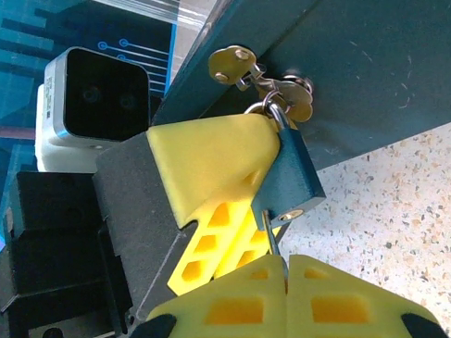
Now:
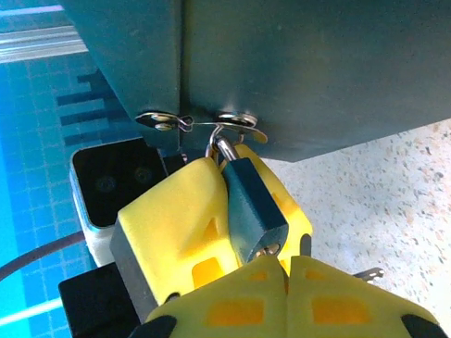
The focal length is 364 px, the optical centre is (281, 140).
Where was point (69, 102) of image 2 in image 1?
[15, 29]
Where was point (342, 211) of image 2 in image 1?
hidden
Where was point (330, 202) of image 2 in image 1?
hidden
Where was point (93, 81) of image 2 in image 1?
[51, 20]
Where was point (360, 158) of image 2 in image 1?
hidden
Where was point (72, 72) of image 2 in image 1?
[32, 2]
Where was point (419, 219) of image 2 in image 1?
[341, 213]
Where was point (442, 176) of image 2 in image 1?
[372, 178]
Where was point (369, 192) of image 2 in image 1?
hidden
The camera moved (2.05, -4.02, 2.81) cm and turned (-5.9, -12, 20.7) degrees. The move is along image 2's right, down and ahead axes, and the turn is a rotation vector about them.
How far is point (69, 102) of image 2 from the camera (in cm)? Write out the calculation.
Same point in image 1: (15, 29)
Lens distortion: too large to triangulate
Depth ~ 73.7 cm
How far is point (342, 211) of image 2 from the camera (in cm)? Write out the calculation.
Same point in image 1: hidden, so can't triangulate
Depth ~ 26.3 cm
